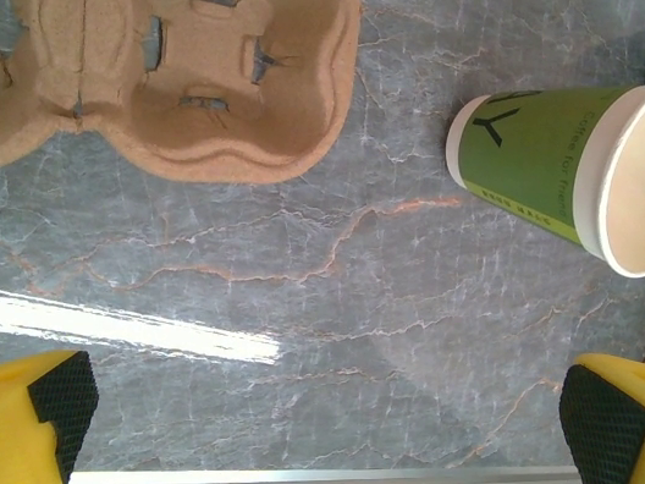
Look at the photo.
To point right at the brown cup carrier seen at (189, 29), the image-frame shift for the gripper is up.
The brown cup carrier seen at (189, 29) is positioned to the gripper's left.
The forward distance from the fingertips along the approach axis to the brown cup carrier seen at (189, 29) is 15 centimetres.
